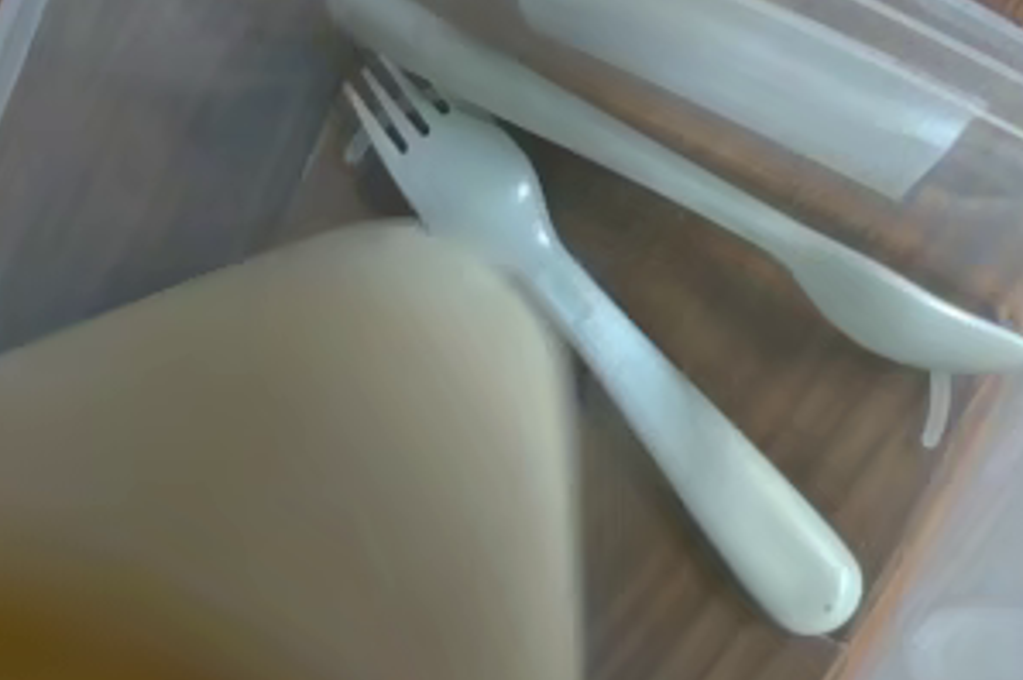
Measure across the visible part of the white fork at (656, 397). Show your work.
True size ≈ 15.7 cm
Endpoints: (372, 72), (847, 615)
Size in the image = √((847 - 372)² + (615 - 72)²) = 721 px
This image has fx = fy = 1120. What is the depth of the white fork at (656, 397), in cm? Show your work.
Distance = focal length · true size / size in the image = 1120 · 15.7 / 721 = 24.4 cm
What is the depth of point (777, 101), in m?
0.202
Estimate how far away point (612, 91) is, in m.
0.243
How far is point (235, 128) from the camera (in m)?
0.258
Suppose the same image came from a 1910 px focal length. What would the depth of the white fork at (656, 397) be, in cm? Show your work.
Distance = focal length · true size / size in the image = 1910 · 15.7 / 721 = 41.6 cm
